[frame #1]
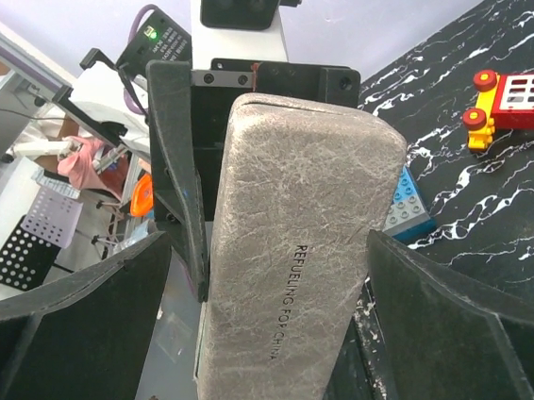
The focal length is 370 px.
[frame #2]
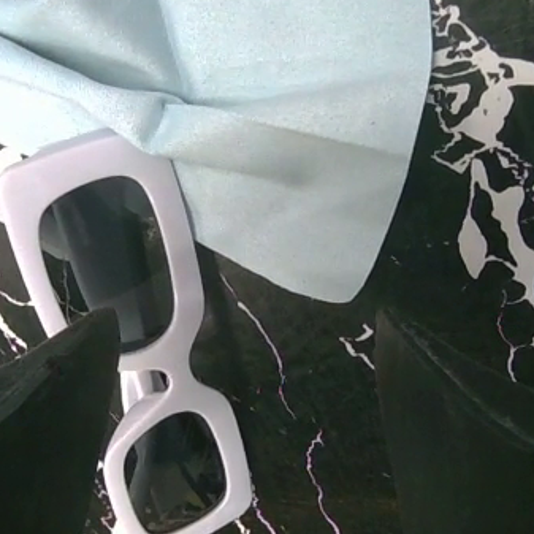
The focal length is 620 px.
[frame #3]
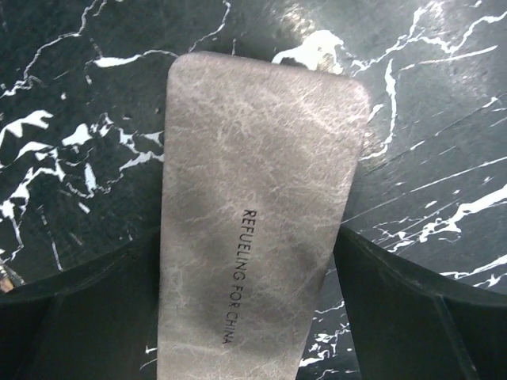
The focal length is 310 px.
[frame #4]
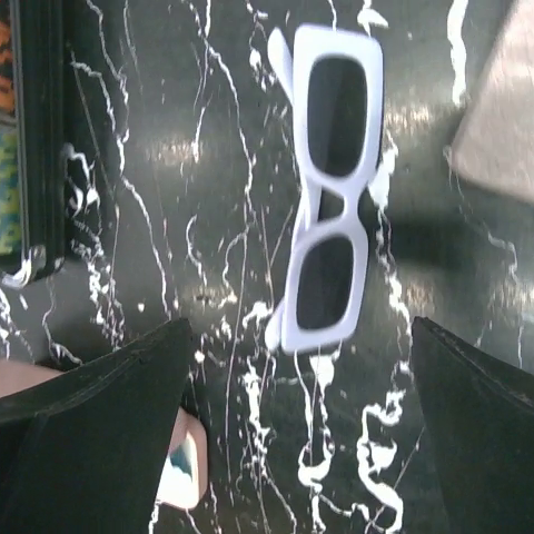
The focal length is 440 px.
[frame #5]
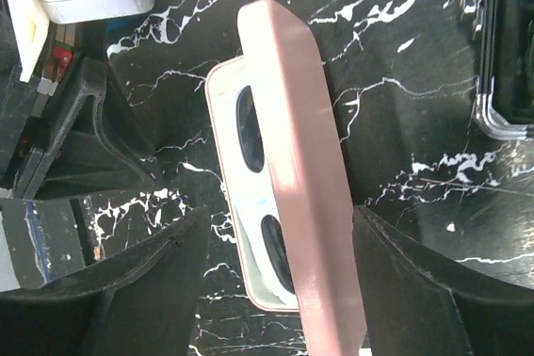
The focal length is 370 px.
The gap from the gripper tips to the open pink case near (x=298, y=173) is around 2 centimeters.
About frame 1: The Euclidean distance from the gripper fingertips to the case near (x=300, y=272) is 2 centimeters.
